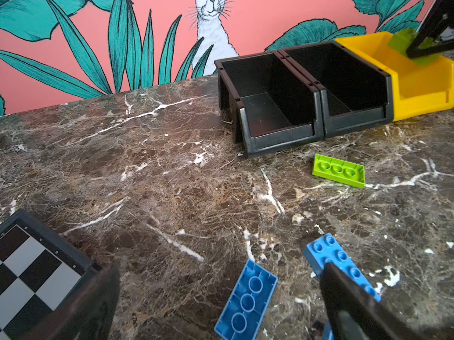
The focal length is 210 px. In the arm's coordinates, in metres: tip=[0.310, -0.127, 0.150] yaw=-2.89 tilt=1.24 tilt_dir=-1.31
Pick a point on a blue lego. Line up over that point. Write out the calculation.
Blue lego: pixel (236, 327)
Going straight down, the gripper lands at: (221, 321)
Error right in the picture ≈ 0.014 m
Error up in the picture ≈ -0.003 m
Picture right, in the arm's axes = (cos(yaw), sin(yaw)) = (cos(-2.89), sin(-2.89)) = (-0.969, -0.249)
Picture up, in the arm's axes = (-sin(yaw), cos(yaw)) = (0.249, -0.969)
Move = error right * picture right + error up * picture up = 0.014 * (-0.969, -0.249) + (-0.003) * (0.249, -0.969) = (-0.014, -0.001) m
New position = tip + move = (0.310, -0.127) + (-0.014, -0.001) = (0.296, -0.128) m
Length of the move = sqrt((-0.014)^2 + (-0.001)^2) = 0.014 m
Lined up before moving (within 0.02 m)? 0.014 < 0.02, so yes
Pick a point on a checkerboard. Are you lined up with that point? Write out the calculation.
Checkerboard: pixel (11, 281)
Going straight down, the gripper lands at: (221, 321)
Error right in the picture ≈ -0.194 m
Error up in the picture ≈ 0.029 m
Picture right, in the arm's axes = (cos(yaw), sin(yaw)) = (cos(-2.89), sin(-2.89)) = (-0.969, -0.249)
Picture up, in the arm's axes = (-sin(yaw), cos(yaw)) = (0.249, -0.969)
Move = error right * picture right + error up * picture up = -0.194 * (-0.969, -0.249) + 0.029 * (0.249, -0.969) = (0.195, 0.020) m
New position = tip + move = (0.310, -0.127) + (0.195, 0.020) = (0.505, -0.107) m
Length of the move = sqrt(0.195^2 + 0.020^2) = 0.196 m
Lined up (within 0.02 m)? 0.196 >= 0.02, so no
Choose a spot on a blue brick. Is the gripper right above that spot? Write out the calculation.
Blue brick: pixel (324, 251)
Going straight down, the gripper lands at: (221, 321)
Error right in the picture ≈ 0.108 m
Error up in the picture ≈ 0.053 m
Picture right, in the arm's axes = (cos(yaw), sin(yaw)) = (cos(-2.89), sin(-2.89)) = (-0.969, -0.249)
Picture up, in the arm's axes = (-sin(yaw), cos(yaw)) = (0.249, -0.969)
Move = error right * picture right + error up * picture up = 0.108 * (-0.969, -0.249) + 0.053 * (0.249, -0.969) = (-0.091, -0.078) m
New position = tip + move = (0.310, -0.127) + (-0.091, -0.078) = (0.219, -0.205) m
Length of the move = sqrt((-0.091)^2 + (-0.078)^2) = 0.120 m
Lined up (within 0.02 m)? 0.120 >= 0.02, so no
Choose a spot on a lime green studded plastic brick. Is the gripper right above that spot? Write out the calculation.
Lime green studded plastic brick: pixel (332, 168)
Going straight down, the gripper lands at: (221, 321)
Error right in the picture ≈ 0.160 m
Error up in the picture ≈ 0.160 m
Picture right, in the arm's axes = (cos(yaw), sin(yaw)) = (cos(-2.89), sin(-2.89)) = (-0.969, -0.249)
Picture up, in the arm's axes = (-sin(yaw), cos(yaw)) = (0.249, -0.969)
Move = error right * picture right + error up * picture up = 0.160 * (-0.969, -0.249) + 0.160 * (0.249, -0.969) = (-0.115, -0.195) m
New position = tip + move = (0.310, -0.127) + (-0.115, -0.195) = (0.195, -0.322) m
Length of the move = sqrt((-0.115)^2 + (-0.195)^2) = 0.226 m
Lined up (within 0.02 m)? 0.226 >= 0.02, so no
